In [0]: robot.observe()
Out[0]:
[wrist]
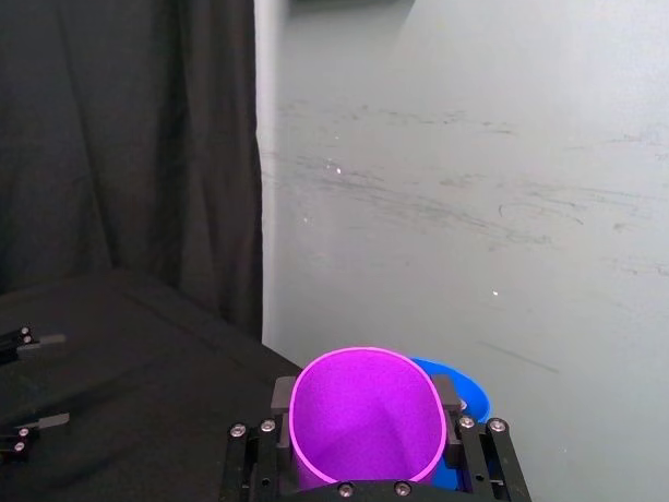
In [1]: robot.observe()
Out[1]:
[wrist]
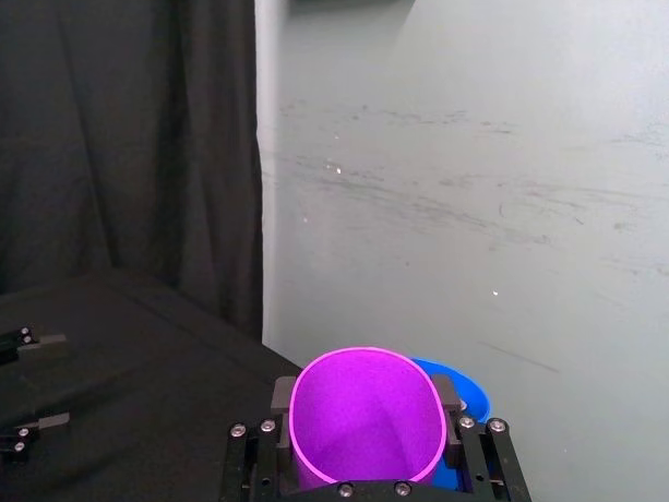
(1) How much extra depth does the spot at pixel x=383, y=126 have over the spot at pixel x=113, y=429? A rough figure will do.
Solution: Looks like 29 centimetres.
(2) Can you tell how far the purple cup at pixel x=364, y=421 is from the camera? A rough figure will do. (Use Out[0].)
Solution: It's roughly 16 centimetres from the lens.
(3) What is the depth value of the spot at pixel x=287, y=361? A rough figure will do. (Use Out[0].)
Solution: 54 centimetres.
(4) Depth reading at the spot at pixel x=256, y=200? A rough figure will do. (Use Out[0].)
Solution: 90 centimetres, roughly.
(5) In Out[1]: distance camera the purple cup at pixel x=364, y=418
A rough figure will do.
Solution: Maybe 17 centimetres.
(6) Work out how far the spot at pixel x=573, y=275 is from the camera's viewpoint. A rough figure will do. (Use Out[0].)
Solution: Maybe 57 centimetres.
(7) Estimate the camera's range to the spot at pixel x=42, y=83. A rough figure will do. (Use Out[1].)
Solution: Close to 64 centimetres.
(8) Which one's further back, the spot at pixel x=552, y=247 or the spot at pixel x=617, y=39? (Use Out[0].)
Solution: It's the spot at pixel x=552, y=247.
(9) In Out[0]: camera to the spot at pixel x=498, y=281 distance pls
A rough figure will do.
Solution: Roughly 65 centimetres from the viewpoint.
